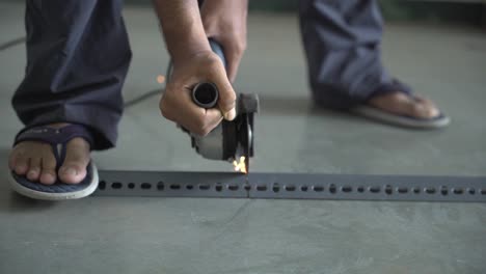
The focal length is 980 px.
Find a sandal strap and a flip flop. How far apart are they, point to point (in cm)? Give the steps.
Sandal strap: pixel (55, 138), depth ≈ 124.6 cm
Flip flop: pixel (399, 117), depth ≈ 156.7 cm
Offset across the image ≈ 48.7 cm
Depth offset = 156.7 - 124.6 = 32.1 cm
Straight-line distance = sqrt(offset across the image^2 + depth offset^2) = sqrt(48.7^2 + 32.1^2) = 58.3 cm
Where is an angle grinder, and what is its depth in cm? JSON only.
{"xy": [225, 131], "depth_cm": 122.3}
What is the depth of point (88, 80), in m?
1.275
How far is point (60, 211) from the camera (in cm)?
120.5
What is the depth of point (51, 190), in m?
1.205
